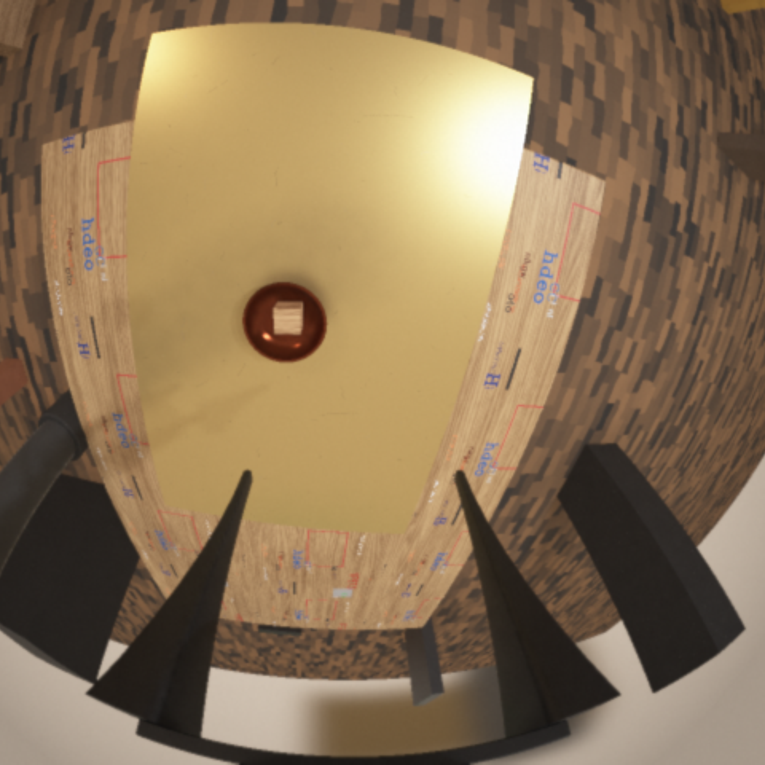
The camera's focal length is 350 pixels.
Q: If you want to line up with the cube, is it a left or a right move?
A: left
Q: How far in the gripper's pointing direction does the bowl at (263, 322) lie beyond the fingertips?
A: about 8 inches
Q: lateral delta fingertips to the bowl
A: 4 inches left
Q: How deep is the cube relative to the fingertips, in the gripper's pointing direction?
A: about 7 inches
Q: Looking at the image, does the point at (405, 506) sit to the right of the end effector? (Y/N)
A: Y
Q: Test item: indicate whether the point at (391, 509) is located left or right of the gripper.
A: right
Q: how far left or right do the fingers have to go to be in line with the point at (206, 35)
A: 6 inches left
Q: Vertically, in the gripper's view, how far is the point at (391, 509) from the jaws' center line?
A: 11 inches down
